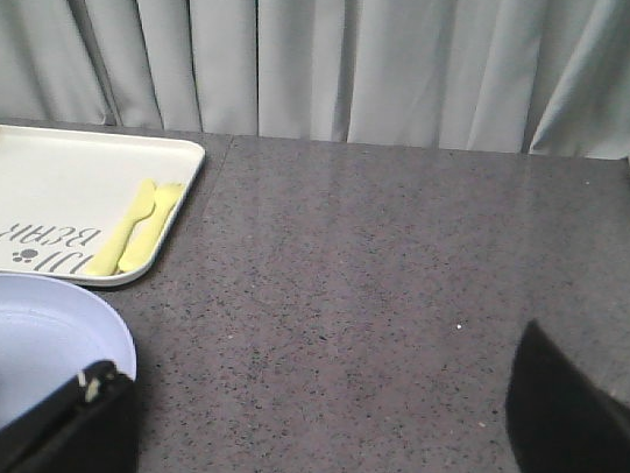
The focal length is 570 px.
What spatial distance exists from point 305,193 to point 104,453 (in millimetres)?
511

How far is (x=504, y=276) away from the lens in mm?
502

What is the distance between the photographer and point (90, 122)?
2.373 feet

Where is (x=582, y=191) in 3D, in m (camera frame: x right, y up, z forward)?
(0.296, 0.050, 0.644)

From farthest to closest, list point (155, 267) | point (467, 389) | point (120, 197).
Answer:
point (120, 197)
point (155, 267)
point (467, 389)

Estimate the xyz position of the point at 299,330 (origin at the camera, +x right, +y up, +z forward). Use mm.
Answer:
(-11, -70, 428)

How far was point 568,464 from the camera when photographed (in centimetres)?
9.3

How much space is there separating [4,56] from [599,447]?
2.496ft

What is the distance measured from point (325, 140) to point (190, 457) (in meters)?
0.468

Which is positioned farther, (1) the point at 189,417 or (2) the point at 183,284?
(2) the point at 183,284

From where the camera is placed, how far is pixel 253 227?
54.3cm

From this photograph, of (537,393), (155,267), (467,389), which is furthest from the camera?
(155,267)

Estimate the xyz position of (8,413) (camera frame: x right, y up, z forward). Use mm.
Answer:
(-187, -108, 350)

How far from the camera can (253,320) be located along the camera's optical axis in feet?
1.423

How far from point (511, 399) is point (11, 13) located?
72.5cm

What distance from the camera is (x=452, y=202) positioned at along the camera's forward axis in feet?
1.990

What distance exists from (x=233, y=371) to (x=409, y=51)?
433 mm

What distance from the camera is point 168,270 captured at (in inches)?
18.89

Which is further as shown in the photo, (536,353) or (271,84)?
(271,84)

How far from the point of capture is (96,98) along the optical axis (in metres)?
0.698

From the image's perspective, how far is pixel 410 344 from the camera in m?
0.423

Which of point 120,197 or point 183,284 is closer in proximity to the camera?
point 183,284

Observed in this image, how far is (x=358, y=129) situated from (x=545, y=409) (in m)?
0.632
